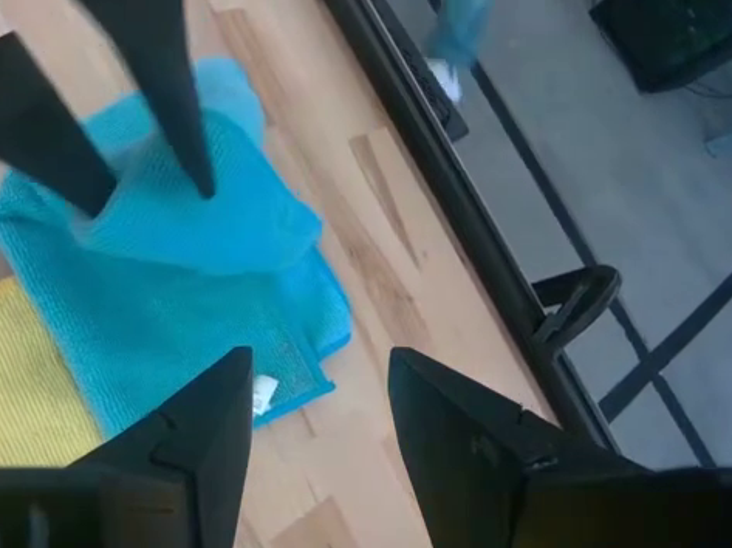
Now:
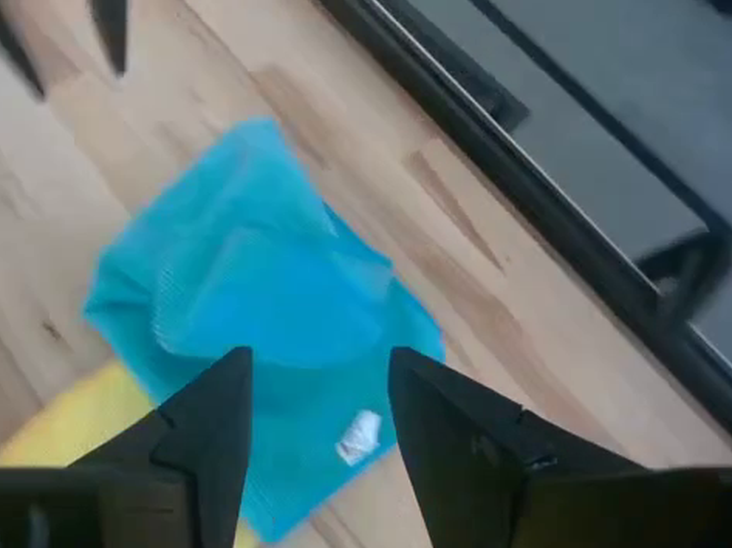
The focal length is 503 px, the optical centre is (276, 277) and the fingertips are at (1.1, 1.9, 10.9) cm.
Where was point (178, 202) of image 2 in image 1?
[115, 122]
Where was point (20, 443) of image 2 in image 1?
out of view
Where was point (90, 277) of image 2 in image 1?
out of view
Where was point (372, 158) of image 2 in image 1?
[319, 128]
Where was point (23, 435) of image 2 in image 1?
out of view
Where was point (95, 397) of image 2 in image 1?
out of view
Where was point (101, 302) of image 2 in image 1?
[4, 212]
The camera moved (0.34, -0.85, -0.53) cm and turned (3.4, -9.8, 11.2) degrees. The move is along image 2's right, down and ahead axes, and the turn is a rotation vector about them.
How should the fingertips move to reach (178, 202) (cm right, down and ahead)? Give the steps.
In image 1: (115, 122)
Lens distortion: small
With the camera's turn undone = (115, 122) rotated by (-3.4, 9.8, -11.2) degrees = (185, 184)
Shift in y = 184 - 202 = -18 px
Pixels from centre = 184 - 277 = -93 px
Depth = (focal length * move down - pixels from centre * move ahead) / shift = (503 * (-0.85) - (-93) * (-0.53)) / (-18) = (-427.55 - 49.29) / (-18) = -476.84 / (-18) = 26.5 cm
Right of the camera = (x - centre x) * depth / focal length = (178 - 276) * 26.5 / 503 = -5.2 cm
Down from the camera = (y - centre y) * depth / focal length = (202 - 277) * 26.5 / 503 = -4.0 cm
Offset = (right, down, depth) - fingertips = (-5.2, -4.0, 26.5) - (1.1, 1.9, 10.9) = (-6.3, -5.9, 15.6) cm
Would closing now pinch that exact spot? no
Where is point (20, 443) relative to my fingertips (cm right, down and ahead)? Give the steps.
In image 1: out of view, so can't triangulate
Depth: about 23.8 cm
Right of the camera = (x - centre x) * depth / focal length = (20 - 276) * 23.8 / 503 = -12.1 cm
Down from the camera = (y - centre y) * depth / focal length = (443 - 277) * 23.8 / 503 = 7.9 cm
Offset = (right, down, depth) - fingertips = (-12.1, 7.9, 23.8) - (1.1, 1.9, 10.9) = (-13.2, 6.0, 12.9) cm
Would closing now pinch that exact spot? no
